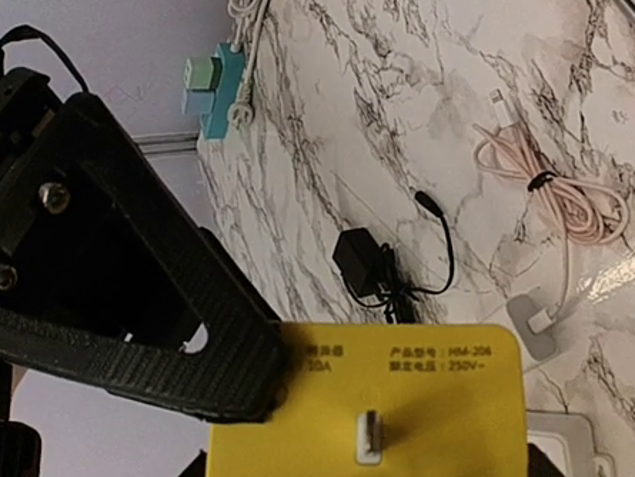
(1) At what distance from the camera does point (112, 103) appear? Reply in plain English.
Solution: Somewhere near 776 mm.
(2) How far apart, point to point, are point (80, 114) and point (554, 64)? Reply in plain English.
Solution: Somewhere around 231 mm.
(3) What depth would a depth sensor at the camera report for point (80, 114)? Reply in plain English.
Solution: 101 mm from the camera.
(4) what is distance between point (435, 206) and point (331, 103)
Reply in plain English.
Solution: It's about 164 mm.
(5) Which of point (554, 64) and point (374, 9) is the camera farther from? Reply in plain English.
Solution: Point (374, 9) is farther.
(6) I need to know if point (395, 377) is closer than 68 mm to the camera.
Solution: nope
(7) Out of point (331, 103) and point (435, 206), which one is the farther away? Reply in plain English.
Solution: Point (331, 103) is the farther one.
